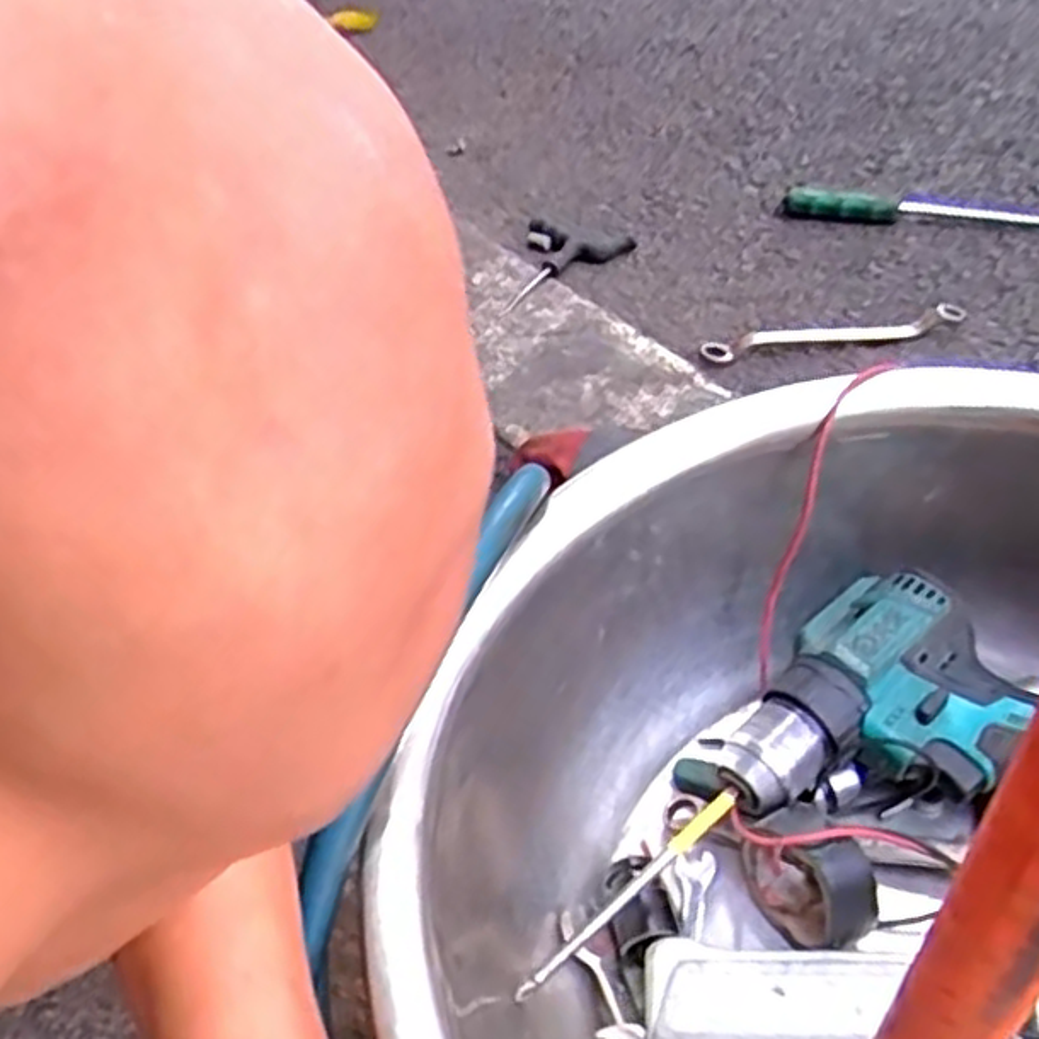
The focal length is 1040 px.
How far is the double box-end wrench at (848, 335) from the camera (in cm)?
76.4
